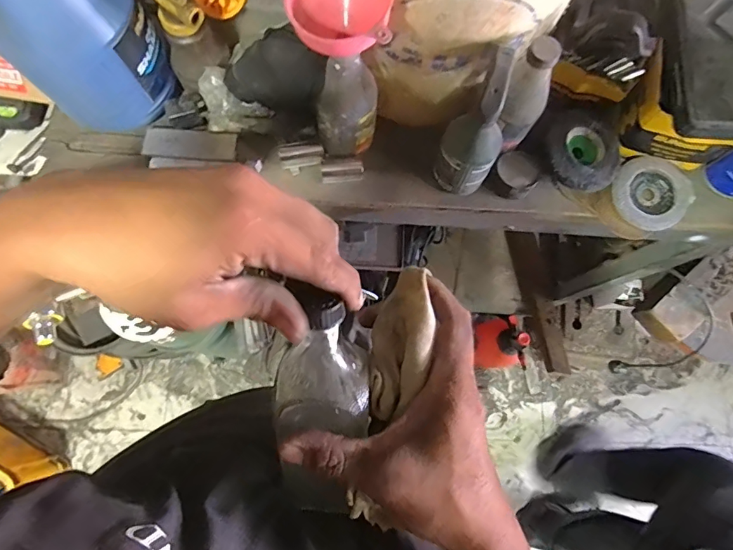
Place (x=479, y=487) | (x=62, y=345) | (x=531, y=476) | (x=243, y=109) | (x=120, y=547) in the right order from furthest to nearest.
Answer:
(x=531, y=476)
(x=62, y=345)
(x=243, y=109)
(x=479, y=487)
(x=120, y=547)

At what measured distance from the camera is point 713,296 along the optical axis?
0.894 metres

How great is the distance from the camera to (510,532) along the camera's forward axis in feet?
0.914

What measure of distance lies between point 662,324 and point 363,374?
82.1 centimetres

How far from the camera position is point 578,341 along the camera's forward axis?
1443mm

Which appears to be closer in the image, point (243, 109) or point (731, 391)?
point (243, 109)

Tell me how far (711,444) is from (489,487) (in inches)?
61.99

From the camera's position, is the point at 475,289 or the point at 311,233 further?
the point at 475,289

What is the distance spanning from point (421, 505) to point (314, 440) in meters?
0.073

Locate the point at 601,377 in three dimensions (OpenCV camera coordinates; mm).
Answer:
(767, 334, 1508)

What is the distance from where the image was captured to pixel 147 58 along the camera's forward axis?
493mm

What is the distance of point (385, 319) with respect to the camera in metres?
0.312

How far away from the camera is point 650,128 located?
51.9 centimetres

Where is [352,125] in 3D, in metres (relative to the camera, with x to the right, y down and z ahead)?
(-0.014, -0.158, 0.489)

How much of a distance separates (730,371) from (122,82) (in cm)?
184.3

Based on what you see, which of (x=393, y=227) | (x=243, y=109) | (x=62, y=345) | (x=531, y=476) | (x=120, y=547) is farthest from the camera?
(x=531, y=476)

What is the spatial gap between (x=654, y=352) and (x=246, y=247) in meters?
1.681

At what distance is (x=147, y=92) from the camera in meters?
0.519

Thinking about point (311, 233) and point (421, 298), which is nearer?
point (311, 233)

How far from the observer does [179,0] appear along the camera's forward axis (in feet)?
1.469

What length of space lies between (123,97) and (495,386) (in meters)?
1.326

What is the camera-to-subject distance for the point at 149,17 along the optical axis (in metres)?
0.481

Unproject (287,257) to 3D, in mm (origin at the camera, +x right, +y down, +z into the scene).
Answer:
(-39, -9, 231)
